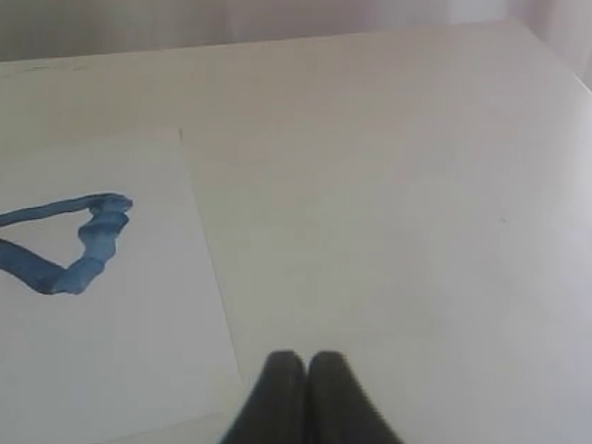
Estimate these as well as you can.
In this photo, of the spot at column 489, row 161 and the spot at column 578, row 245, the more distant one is the spot at column 489, row 161.
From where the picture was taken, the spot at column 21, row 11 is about 30 in away.
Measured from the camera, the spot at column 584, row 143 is 20 in away.
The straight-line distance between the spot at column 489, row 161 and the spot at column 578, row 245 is 4 in.
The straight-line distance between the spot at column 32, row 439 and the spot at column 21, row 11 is 23 in.
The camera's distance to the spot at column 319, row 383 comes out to 4 in.
